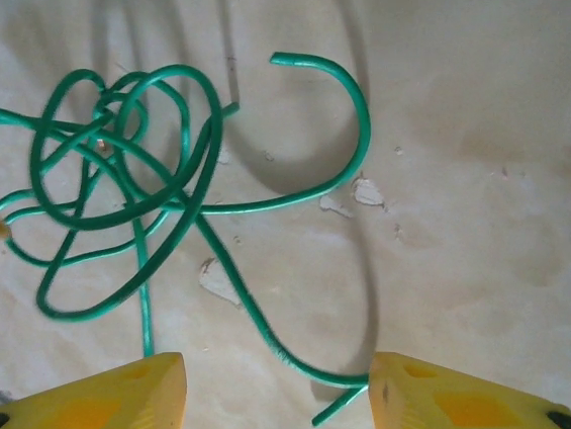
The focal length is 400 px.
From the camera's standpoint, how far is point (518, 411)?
6.5 cm

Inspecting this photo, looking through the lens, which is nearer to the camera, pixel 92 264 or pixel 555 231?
pixel 555 231

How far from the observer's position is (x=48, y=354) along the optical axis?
0.169 meters

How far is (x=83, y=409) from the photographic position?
2.73 inches

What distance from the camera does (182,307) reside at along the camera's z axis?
5.50 inches

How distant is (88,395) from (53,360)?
12.4 centimetres

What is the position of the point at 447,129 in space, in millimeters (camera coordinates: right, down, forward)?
(41, -22, 102)

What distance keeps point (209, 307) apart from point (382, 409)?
70 mm

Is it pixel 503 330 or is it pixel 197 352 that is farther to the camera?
pixel 197 352

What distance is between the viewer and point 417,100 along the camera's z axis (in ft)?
0.339

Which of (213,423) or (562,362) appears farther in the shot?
(213,423)

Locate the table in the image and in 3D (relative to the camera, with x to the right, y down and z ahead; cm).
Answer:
[477, 177], at (4.8, -0.9, 10.1)

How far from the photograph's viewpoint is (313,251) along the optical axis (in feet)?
0.392

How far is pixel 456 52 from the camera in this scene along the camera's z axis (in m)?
0.099

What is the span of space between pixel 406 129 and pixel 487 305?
5.1 centimetres

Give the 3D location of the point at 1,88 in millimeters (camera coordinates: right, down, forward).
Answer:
(-113, -50, 154)

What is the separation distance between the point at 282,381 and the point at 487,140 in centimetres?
9.5

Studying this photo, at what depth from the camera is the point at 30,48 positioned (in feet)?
0.477
